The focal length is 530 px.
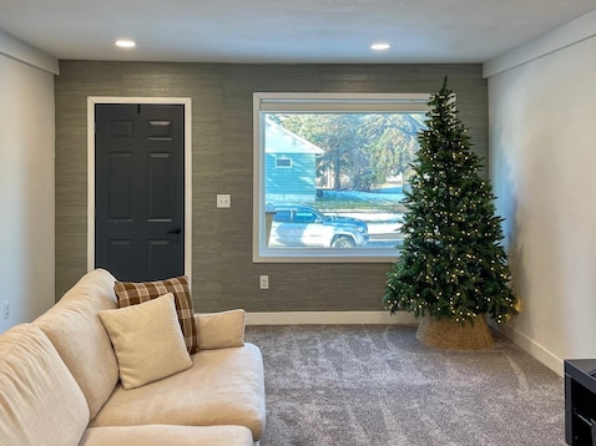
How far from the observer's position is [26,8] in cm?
315

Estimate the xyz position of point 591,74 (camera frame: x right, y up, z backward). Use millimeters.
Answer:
(1901, 969, -3468)

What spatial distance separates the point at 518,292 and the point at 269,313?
220 cm

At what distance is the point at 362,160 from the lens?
525cm

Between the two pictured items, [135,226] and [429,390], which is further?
[135,226]

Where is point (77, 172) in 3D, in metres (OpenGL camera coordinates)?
(-2.05, 0.47, -4.86)

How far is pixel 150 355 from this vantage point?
253cm

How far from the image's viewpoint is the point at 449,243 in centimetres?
425

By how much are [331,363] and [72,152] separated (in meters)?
3.00

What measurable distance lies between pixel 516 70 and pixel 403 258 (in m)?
1.85

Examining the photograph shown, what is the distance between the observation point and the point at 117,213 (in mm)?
4922

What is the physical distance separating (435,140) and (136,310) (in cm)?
277

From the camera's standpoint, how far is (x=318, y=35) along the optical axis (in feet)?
12.6

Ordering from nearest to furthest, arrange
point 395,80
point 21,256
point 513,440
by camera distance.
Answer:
point 513,440 < point 21,256 < point 395,80

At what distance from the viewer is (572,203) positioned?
3.73m

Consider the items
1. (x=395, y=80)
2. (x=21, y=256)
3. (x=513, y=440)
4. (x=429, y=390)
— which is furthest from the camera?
(x=395, y=80)

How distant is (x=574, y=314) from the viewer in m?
3.75

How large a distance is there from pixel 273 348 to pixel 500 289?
187 centimetres

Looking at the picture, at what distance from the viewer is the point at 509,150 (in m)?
4.73

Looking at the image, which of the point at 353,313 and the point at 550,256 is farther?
the point at 353,313

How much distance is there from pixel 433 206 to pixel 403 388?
1.45m

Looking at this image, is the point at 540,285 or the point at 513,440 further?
the point at 540,285

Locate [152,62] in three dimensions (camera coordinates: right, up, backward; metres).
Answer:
(-1.35, 1.49, -4.83)
